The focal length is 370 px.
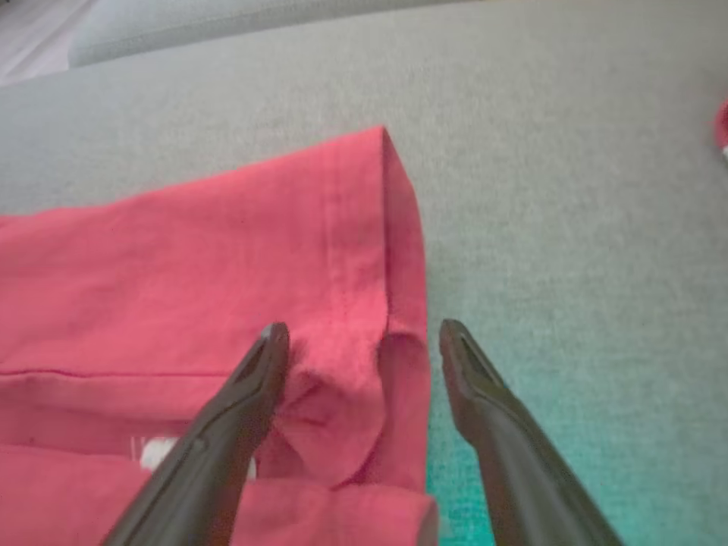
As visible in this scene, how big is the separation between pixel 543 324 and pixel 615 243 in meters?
0.044

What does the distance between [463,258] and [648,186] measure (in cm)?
8.0

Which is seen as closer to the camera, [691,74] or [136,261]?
[136,261]

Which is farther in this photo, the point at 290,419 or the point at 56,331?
the point at 56,331

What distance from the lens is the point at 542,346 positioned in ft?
0.376

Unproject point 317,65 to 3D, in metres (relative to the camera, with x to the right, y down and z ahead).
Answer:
(-0.028, -0.126, 0.236)

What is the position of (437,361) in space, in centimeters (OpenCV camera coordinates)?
(2.3, 2.8, 11.5)

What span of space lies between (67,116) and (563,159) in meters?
0.296

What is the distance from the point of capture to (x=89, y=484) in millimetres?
101

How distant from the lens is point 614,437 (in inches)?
3.90

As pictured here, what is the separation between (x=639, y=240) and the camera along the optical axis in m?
0.132

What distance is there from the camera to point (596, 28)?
0.234 meters

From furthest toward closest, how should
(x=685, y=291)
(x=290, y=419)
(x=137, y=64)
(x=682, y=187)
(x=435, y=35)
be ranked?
(x=137, y=64) > (x=435, y=35) > (x=682, y=187) > (x=685, y=291) > (x=290, y=419)

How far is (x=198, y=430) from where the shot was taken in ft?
0.229

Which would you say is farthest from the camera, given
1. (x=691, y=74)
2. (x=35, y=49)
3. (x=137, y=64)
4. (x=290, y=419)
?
(x=35, y=49)

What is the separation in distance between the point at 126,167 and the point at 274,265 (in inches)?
5.03

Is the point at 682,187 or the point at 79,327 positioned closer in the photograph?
the point at 79,327

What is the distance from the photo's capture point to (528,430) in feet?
0.228

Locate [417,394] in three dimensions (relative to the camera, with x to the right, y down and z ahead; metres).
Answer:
(0.015, 0.035, 0.104)

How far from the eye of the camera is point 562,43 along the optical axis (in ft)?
0.728

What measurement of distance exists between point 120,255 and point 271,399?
8.9 centimetres

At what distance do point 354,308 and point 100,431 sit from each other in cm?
9.0

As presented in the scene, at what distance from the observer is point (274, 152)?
182mm
